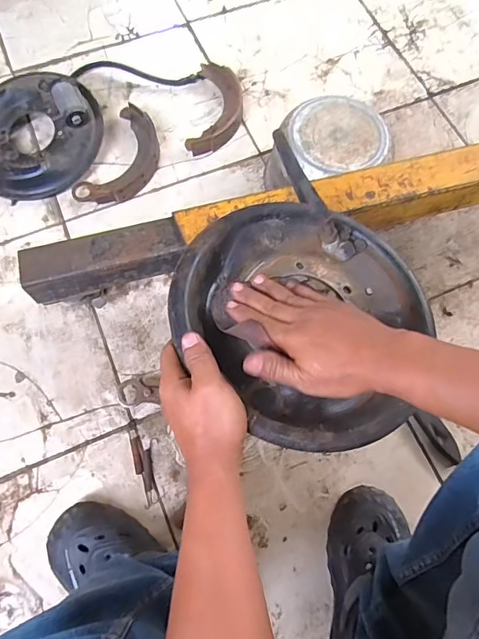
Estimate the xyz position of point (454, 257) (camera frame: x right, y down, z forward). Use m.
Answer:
(0.396, -0.115, 0.841)

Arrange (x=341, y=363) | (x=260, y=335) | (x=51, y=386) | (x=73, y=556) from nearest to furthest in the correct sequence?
(x=341, y=363), (x=260, y=335), (x=73, y=556), (x=51, y=386)

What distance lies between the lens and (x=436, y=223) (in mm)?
858

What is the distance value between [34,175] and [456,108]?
859mm

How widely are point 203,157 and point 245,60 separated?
0.873 feet

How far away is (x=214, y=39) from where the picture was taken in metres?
1.001

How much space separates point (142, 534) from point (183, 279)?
39.3cm

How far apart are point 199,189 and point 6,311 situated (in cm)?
40.8

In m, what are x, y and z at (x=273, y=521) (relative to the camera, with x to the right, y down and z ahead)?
(0.051, 0.299, 0.673)

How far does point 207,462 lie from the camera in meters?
0.351

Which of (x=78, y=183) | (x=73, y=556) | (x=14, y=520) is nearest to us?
(x=73, y=556)

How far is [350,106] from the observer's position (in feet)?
2.577

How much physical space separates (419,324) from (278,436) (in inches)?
8.03

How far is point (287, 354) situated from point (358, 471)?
15.25 inches

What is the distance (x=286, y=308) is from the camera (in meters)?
0.432

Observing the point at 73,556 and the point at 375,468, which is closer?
the point at 73,556

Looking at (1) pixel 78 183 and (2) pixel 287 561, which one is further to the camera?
(1) pixel 78 183

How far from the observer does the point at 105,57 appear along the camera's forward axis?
985mm

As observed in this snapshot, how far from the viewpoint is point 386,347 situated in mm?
359

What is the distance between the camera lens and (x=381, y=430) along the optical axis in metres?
0.412

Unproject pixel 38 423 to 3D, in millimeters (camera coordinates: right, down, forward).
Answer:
(-320, 166, 724)

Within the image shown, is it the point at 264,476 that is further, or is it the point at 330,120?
the point at 330,120

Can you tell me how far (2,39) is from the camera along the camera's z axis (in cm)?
98.9
